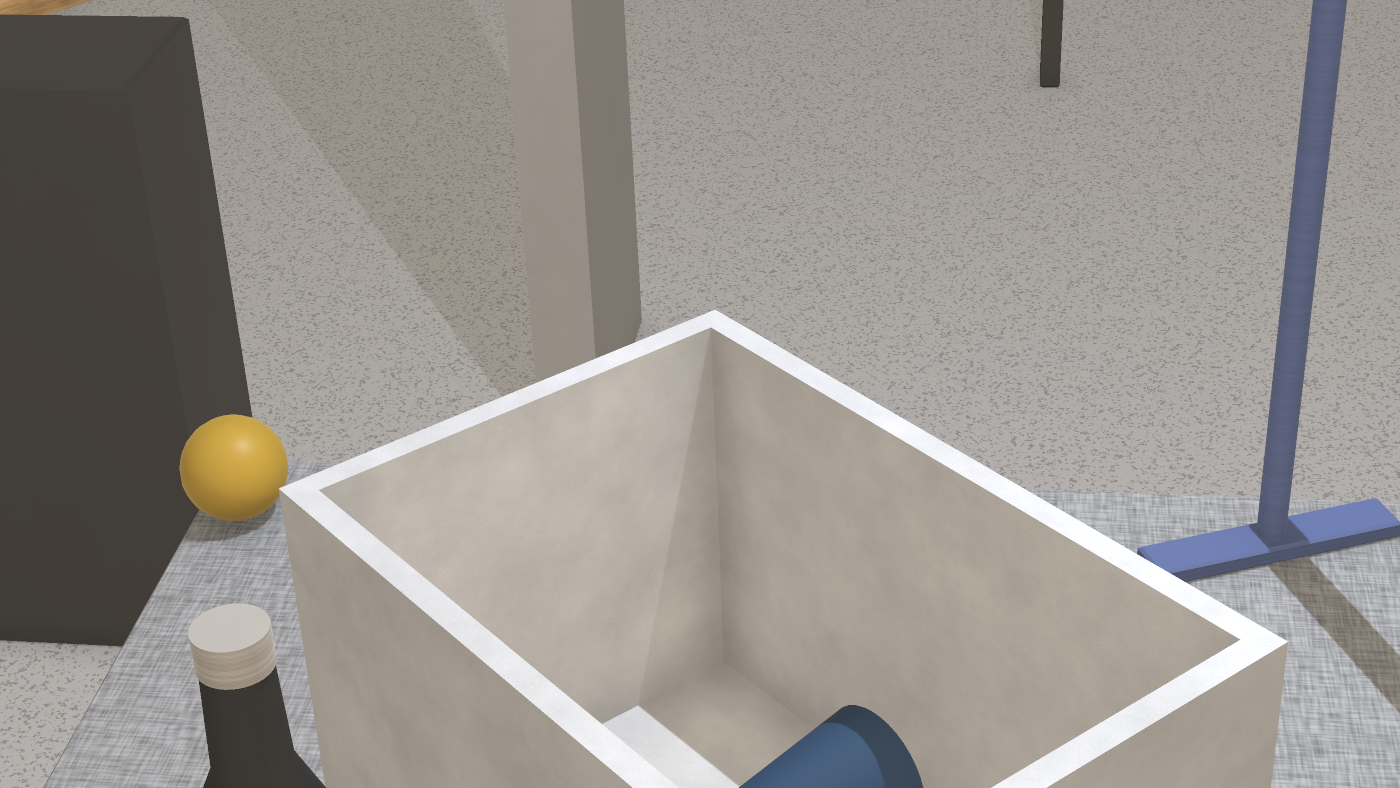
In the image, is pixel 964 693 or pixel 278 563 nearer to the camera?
pixel 964 693

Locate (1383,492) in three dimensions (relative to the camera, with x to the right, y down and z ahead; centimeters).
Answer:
(79.4, 11.4, 266.0)

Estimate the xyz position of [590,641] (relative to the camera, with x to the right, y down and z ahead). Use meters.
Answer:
(-0.058, 0.132, 1.222)

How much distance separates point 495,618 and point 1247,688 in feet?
1.327

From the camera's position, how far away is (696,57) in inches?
151.92

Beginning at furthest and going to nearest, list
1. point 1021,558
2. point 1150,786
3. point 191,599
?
1. point 191,599
2. point 1021,558
3. point 1150,786

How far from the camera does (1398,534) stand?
4.528 ft

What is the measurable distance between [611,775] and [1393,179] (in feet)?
8.955

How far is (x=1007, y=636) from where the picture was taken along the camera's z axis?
1072 millimetres

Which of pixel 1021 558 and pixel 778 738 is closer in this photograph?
pixel 1021 558

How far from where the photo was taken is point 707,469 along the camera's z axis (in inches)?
48.29

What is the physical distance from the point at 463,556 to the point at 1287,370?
0.490 m

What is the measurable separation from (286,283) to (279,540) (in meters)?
1.829

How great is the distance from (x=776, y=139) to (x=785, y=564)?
7.894 ft

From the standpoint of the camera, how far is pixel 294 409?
2912 millimetres

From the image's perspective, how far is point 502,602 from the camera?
117.0 centimetres

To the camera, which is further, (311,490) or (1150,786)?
(311,490)

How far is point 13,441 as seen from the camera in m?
2.363

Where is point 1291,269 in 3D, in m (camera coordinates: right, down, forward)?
(0.329, -0.069, 1.273)

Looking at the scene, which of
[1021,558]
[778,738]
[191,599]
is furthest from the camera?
[191,599]

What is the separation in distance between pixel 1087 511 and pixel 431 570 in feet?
1.548

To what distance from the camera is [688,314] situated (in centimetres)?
308.9

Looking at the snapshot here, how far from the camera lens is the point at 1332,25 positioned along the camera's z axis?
1.196m
